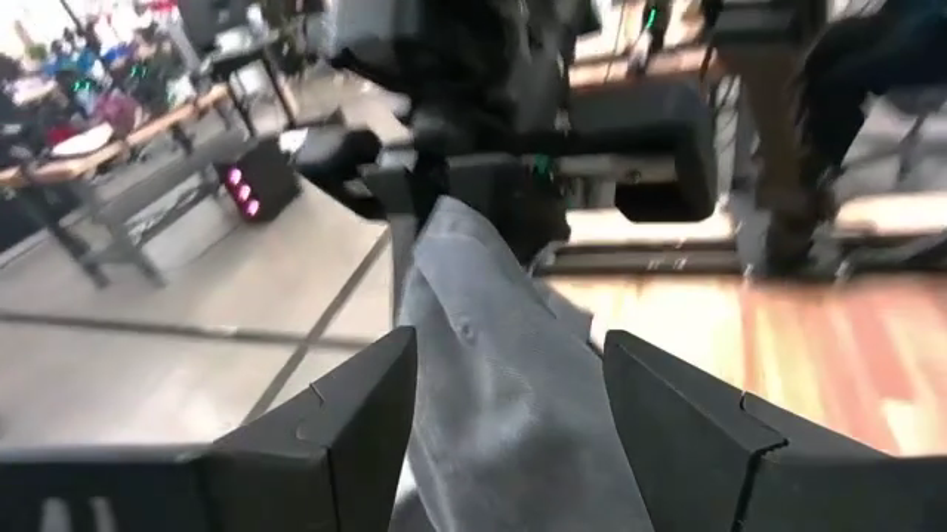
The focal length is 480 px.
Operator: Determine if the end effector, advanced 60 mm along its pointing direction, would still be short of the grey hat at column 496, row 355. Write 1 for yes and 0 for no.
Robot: 0
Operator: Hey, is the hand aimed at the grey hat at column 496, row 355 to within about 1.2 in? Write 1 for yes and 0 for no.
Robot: 1
